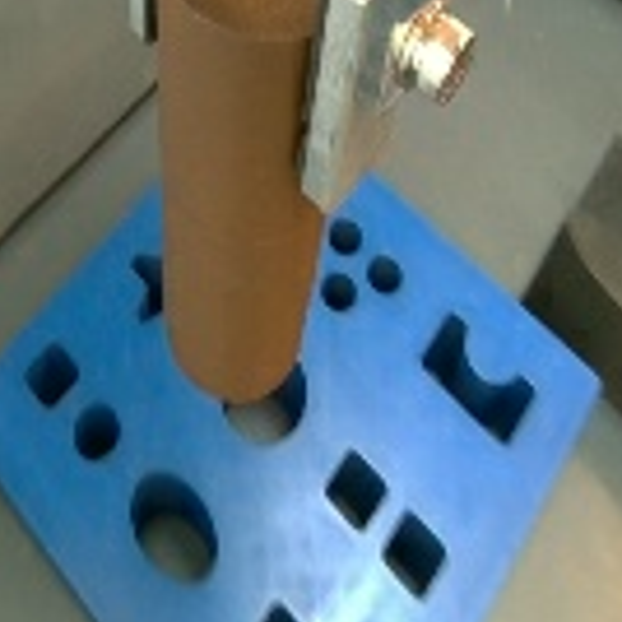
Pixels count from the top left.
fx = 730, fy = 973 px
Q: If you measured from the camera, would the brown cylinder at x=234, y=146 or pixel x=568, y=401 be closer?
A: brown cylinder at x=234, y=146
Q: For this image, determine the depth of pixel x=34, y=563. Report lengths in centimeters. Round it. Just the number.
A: 37
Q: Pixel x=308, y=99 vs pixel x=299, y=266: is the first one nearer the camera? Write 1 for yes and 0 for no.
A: 1
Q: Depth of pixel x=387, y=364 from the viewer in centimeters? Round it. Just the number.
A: 38
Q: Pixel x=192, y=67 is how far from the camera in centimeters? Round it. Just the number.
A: 13
